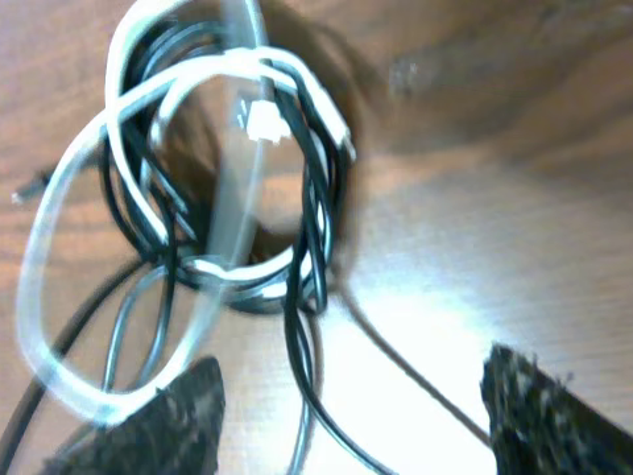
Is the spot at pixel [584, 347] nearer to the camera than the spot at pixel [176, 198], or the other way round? the spot at pixel [584, 347]
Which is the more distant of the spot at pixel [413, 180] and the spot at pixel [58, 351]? the spot at pixel [58, 351]
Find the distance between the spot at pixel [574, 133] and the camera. about 5.8 in
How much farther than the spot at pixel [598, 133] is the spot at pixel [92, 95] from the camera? about 3.0 in
